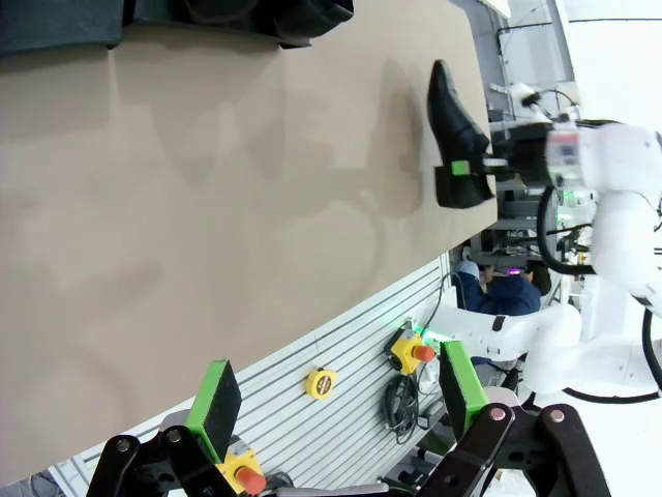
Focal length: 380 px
Between the surface at column 161, row 48 and the surface at column 241, row 233, the more distant from the lens is the surface at column 241, row 233.
The distance from the camera to the held shoe located at column 455, row 139 is 23 inches.
The distance between the camera and the surface at column 91, row 381 comes out to 12 inches.
The held shoe located at column 455, row 139 lies at a distance from the surface at column 587, row 56 of about 130 inches.
Along the camera's viewing axis, the surface at column 557, row 69 is 112 inches out.
Along the depth axis, the surface at column 587, row 56 lies beyond the surface at column 638, row 197 by 85 inches.
From the viewpoint of this photo, the surface at column 356, row 417 is 32 inches away.
The surface at column 161, row 48 and the surface at column 91, row 381 are 14 inches apart.
